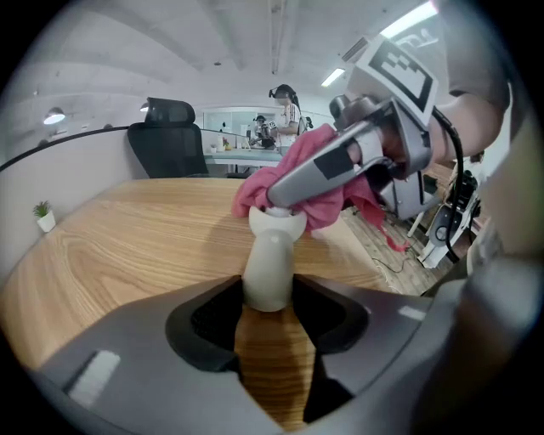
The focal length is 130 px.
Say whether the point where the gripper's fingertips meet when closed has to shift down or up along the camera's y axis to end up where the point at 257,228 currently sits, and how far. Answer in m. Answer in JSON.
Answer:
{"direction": "up", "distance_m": 0.039}

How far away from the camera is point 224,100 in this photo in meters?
3.416

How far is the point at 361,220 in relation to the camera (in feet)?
5.666

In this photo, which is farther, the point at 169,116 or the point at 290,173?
the point at 169,116

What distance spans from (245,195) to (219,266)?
0.278ft

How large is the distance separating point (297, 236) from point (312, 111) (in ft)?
17.142

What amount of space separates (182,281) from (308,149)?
0.582 ft

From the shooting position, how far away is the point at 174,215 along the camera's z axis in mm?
199

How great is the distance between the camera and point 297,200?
115 millimetres

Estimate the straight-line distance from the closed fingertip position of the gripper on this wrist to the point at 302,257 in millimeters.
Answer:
47

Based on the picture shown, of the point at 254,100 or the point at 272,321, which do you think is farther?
the point at 254,100

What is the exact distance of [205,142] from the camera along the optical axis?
3.487 feet

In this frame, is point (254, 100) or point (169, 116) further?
point (254, 100)

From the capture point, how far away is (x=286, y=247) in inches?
4.57

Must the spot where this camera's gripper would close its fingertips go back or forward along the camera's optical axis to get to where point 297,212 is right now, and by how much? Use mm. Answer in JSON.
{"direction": "forward", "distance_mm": 31}

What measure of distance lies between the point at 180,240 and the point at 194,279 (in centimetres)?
6.7

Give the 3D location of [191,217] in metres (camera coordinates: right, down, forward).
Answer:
(-0.130, 0.002, 0.196)

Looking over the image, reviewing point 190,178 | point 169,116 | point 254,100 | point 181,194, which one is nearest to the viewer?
point 181,194

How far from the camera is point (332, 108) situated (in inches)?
4.62

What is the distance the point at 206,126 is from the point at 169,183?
533.4 cm

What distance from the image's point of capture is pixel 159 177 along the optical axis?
52.0cm

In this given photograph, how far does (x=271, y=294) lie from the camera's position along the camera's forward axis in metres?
0.088

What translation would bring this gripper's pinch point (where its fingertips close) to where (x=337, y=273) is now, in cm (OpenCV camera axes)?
(6.8, 1.0, 1.7)

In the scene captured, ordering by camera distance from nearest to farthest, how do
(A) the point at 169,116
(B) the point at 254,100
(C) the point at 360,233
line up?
1. (A) the point at 169,116
2. (C) the point at 360,233
3. (B) the point at 254,100

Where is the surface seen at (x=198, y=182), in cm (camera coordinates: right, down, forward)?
(-21.4, -10.5, 35.3)

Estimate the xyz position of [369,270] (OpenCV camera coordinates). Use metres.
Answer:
(0.123, 0.066, 0.128)

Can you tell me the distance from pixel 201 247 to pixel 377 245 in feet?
5.899
